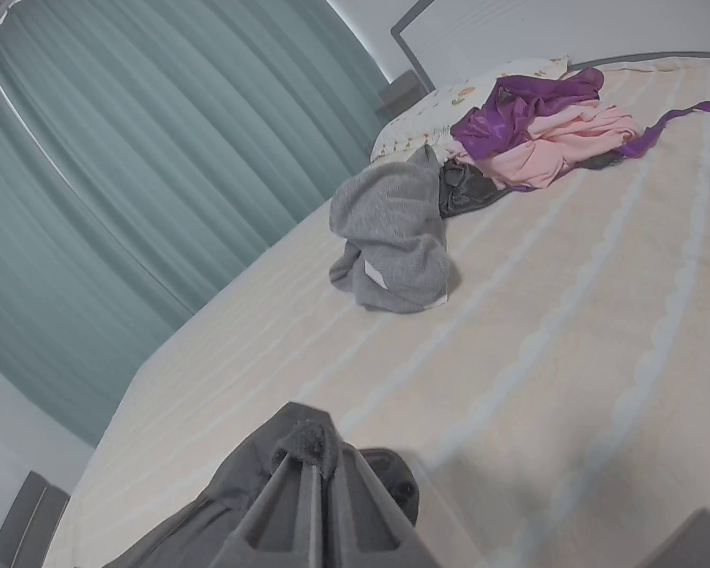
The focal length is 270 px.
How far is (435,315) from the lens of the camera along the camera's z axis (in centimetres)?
26.4

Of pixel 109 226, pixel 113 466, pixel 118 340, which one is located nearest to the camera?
pixel 113 466

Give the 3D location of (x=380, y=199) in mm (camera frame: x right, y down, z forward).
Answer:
(31, -102, 328)

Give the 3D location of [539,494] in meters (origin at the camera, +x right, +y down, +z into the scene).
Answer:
(0.103, 0.108, 0.108)

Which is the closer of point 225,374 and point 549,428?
point 549,428

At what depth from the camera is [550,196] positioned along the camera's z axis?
11.50 inches

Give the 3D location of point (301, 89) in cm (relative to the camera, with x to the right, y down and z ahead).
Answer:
(-25.0, -102.0, 125.2)

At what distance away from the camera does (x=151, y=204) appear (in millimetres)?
1146

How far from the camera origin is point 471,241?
0.324 metres

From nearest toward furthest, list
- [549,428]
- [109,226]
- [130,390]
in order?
[549,428]
[130,390]
[109,226]

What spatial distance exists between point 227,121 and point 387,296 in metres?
1.366

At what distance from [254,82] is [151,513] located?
5.351ft

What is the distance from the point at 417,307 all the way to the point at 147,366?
1240 millimetres

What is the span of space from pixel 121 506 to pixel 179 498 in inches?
8.24

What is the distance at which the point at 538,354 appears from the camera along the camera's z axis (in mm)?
173

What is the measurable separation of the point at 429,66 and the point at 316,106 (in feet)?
1.979

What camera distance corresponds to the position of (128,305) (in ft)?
4.053

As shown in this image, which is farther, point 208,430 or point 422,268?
point 208,430

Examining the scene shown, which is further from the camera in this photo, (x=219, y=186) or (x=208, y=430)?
(x=219, y=186)

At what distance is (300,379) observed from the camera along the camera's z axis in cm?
30.3

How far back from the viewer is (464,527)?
0.115 m

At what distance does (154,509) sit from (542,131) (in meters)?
0.711

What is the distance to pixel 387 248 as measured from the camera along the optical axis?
29.4 centimetres
